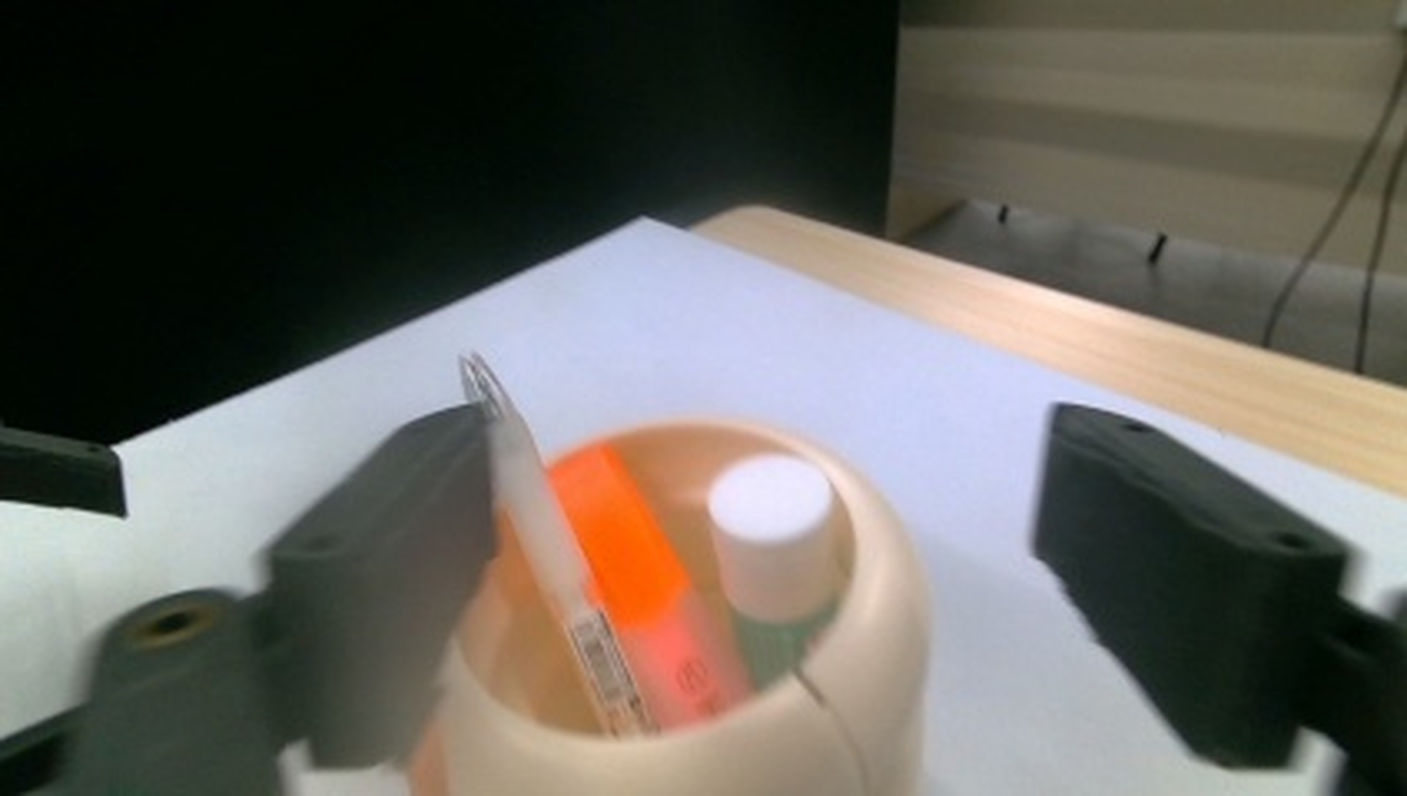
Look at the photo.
A grasp on the white cap at pixel x=768, y=495 requires a jaw opening of about 0.9 inches.
The distance separating the orange highlighter at pixel x=681, y=658 and the barcode label at pixel x=592, y=638 is roughly 0.8 inches.
Along the camera's viewing axis, the cream pen holder at pixel x=824, y=737 is 4.3 inches out.
The straight-line distance between the white cap at pixel x=768, y=495 and the cream pen holder at pixel x=824, y=737 is 1.9 inches.
